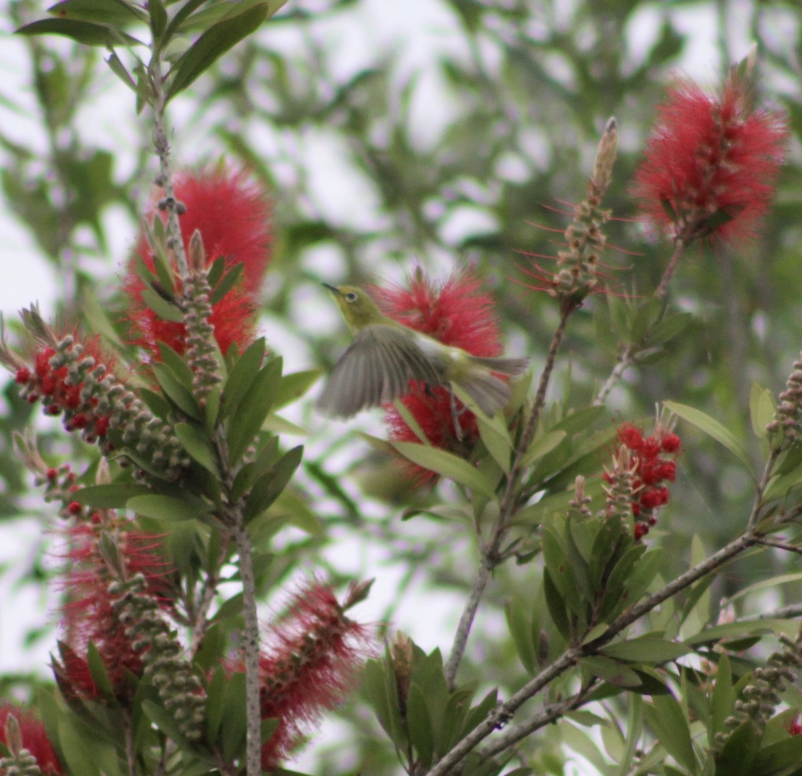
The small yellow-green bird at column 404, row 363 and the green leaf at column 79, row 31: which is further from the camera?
The small yellow-green bird is farther.
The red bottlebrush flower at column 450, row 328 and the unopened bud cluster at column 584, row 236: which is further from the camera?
The red bottlebrush flower is farther.
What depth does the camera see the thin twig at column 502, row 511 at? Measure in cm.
It's 71.1 centimetres away.
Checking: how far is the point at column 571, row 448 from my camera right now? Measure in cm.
I'd estimate 72.5 centimetres.
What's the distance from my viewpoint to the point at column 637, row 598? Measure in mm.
I'd estimate 631 millimetres.
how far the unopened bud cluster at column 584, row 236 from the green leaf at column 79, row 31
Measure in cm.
They're about 22.3 centimetres apart.
